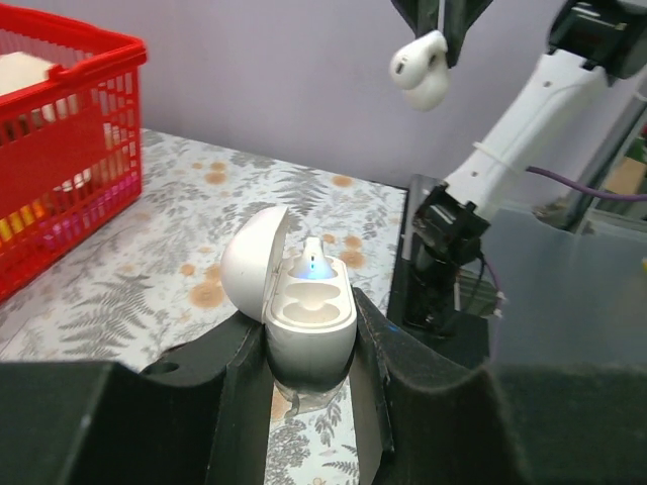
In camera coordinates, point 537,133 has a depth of 40.7 centimetres.
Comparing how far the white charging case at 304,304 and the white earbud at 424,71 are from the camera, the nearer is the white charging case.
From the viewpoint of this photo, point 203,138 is 86.6 centimetres away.
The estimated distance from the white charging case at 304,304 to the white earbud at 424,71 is 9.1 centimetres.
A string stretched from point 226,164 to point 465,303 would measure 49.9 centimetres.
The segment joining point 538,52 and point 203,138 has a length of 65.0 centimetres.
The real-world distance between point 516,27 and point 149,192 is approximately 64.8 centimetres.
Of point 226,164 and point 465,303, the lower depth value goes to point 465,303.
